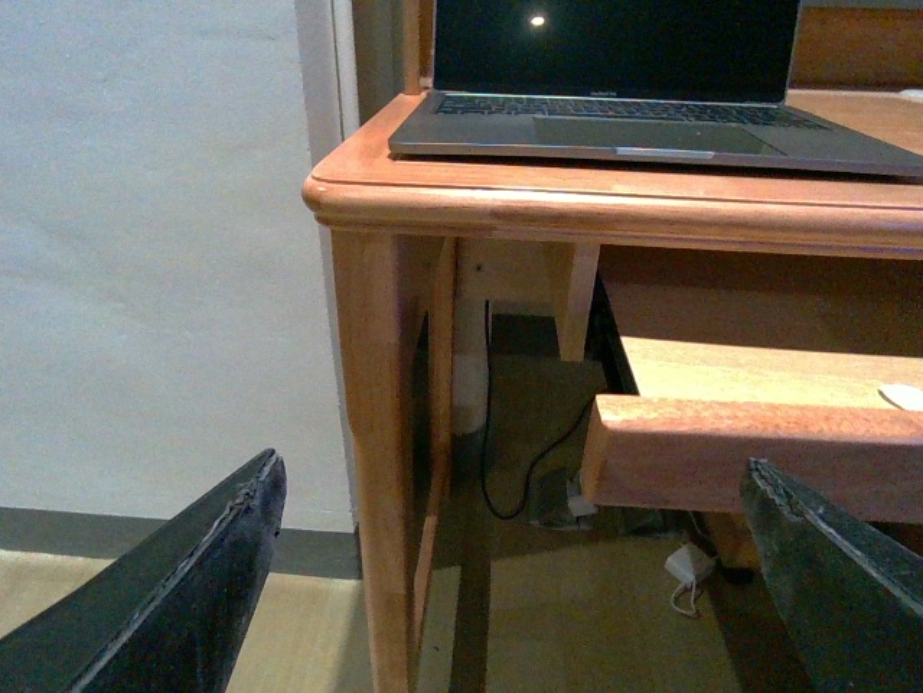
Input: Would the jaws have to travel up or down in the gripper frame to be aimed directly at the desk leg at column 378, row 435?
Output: down
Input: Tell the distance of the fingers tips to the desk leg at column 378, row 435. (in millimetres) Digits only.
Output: 299
